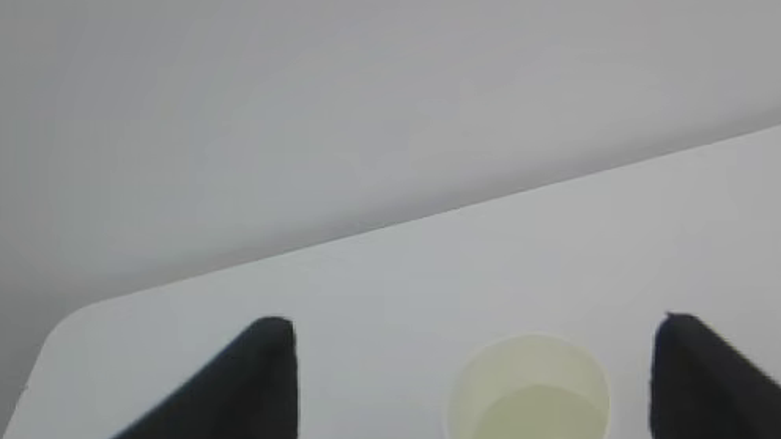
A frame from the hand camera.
> Relative to the gripper's current aim, how far over and up or down is the cup at (528, 427)? Use inches. Answer in a sentence.
That's 1.0 inches to the right and 6.1 inches down.
> In the approach direction, what's the distance between the fingertips and the cup at (528, 427)? Use inches. Tell me briefly.
Looks like 7.1 inches.
